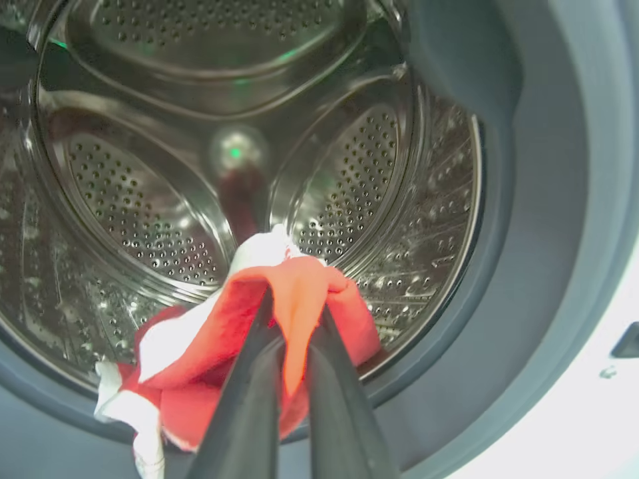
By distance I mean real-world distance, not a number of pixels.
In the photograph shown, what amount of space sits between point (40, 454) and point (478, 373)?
9.39 inches

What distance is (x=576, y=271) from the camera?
0.401 ft

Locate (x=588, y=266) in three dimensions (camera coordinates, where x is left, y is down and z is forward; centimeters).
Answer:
(-9.5, 1.0, 12.0)

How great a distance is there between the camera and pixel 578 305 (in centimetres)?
12.8

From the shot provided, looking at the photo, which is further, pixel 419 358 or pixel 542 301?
pixel 419 358

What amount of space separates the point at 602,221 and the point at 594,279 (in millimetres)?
24

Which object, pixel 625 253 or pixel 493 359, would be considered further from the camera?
pixel 493 359

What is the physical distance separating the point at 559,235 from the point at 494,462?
5.29 inches

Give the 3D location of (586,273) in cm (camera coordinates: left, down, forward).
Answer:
(-9.6, 1.2, 12.1)

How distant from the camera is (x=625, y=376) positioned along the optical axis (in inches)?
6.28

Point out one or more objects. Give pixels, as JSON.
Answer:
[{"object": "perforated steel drum", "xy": [132, 199]}]

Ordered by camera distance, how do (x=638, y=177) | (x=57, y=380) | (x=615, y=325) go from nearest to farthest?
(x=638, y=177) < (x=615, y=325) < (x=57, y=380)

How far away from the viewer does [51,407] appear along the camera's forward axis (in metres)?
0.184

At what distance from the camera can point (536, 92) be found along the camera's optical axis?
0.101 metres

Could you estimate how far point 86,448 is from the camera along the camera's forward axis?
0.182 metres

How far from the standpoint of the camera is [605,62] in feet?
0.274

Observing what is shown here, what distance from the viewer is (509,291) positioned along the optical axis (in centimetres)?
15.2

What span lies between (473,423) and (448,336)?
1.76 inches
